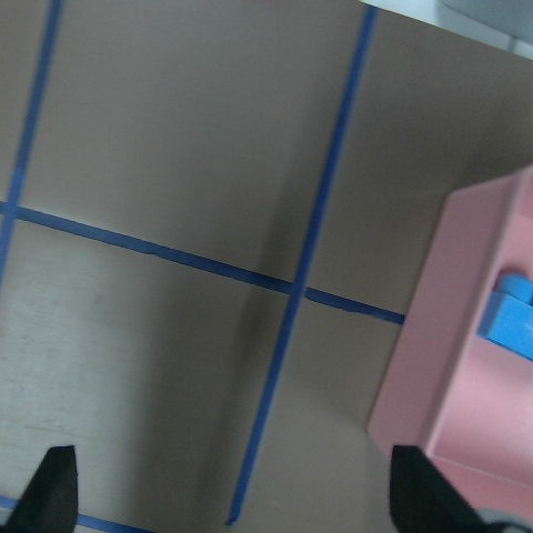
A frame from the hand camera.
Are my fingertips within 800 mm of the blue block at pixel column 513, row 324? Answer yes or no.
Yes.
